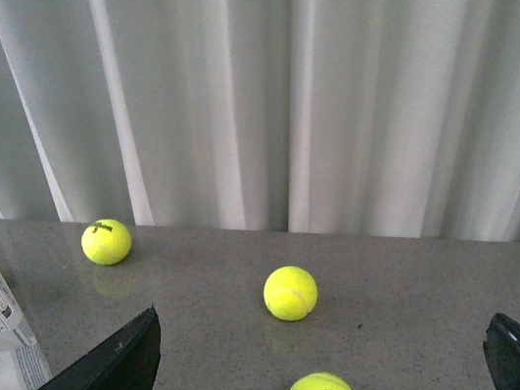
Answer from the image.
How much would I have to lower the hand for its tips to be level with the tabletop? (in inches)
~10.9 inches.

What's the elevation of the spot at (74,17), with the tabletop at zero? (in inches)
~13.3 inches.

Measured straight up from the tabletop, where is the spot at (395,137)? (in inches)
~6.9 inches.

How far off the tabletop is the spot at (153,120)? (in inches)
~7.7 inches.

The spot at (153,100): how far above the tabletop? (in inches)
~8.9 inches.

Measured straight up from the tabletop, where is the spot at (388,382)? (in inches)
~0.0 inches.

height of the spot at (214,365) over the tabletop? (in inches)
~0.0 inches.

